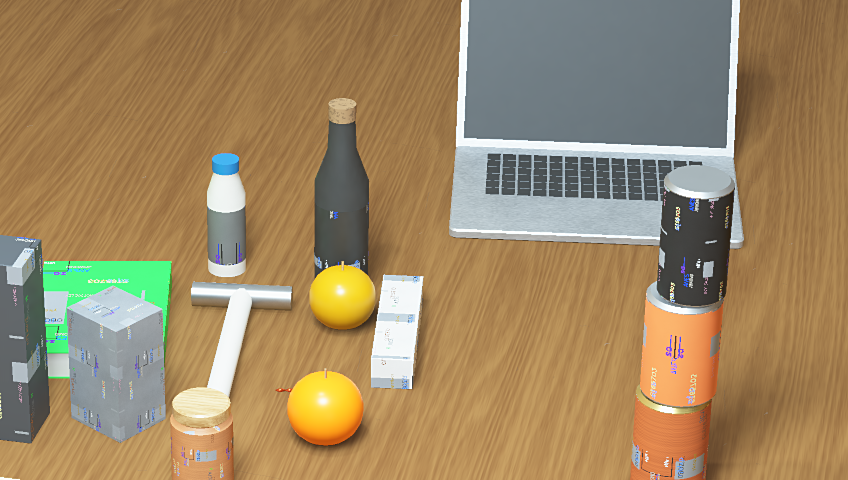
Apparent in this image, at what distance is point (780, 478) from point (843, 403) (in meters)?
0.170

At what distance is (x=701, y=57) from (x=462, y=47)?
295 mm

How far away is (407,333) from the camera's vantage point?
284.1 cm

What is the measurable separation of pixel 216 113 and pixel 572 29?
1.541 feet

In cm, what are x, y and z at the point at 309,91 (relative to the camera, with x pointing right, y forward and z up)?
(-14.9, 347.6, 19.3)

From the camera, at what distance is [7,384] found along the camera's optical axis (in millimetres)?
2670

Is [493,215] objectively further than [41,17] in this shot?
No

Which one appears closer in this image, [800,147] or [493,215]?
[493,215]

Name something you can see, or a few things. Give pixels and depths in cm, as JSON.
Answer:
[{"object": "bottle", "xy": [226, 218], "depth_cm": 298.6}, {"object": "hammer", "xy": [236, 320], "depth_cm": 288.1}]

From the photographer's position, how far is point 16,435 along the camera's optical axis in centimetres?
269.6

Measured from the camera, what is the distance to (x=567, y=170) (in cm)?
325.4

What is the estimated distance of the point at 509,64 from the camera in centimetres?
331.1

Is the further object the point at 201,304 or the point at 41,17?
the point at 41,17

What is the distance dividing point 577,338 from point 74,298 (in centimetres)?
54.8

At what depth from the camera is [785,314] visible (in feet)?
9.745

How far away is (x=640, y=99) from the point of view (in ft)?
10.844

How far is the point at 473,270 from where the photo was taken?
9.997ft

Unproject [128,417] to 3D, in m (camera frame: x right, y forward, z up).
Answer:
(-0.298, 2.698, -0.179)
